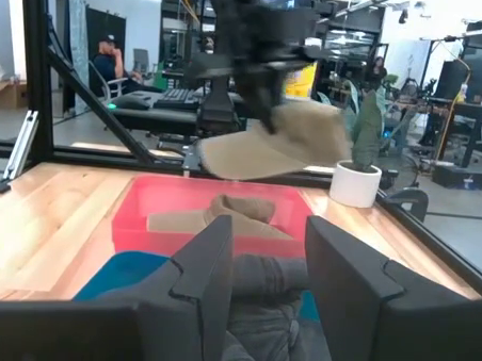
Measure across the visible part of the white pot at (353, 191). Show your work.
True span ≈ 9.1 cm
Opposite edges: (332, 179), (376, 189)
Apparent span = √((376 − 332)² + (189 − 179)²) = 45 px
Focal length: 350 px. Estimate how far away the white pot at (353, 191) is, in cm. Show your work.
Distance from the camera = focal length × true span ÷ apparent span = 350 × 9.1 ÷ 45 = 70.8 cm
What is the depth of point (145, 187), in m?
0.533
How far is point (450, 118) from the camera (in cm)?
377.9
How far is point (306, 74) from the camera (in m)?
1.165
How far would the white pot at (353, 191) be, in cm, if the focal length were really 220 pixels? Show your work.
Distance from the camera = focal length × true span ÷ apparent span = 220 × 9.1 ÷ 45 = 44.5 cm
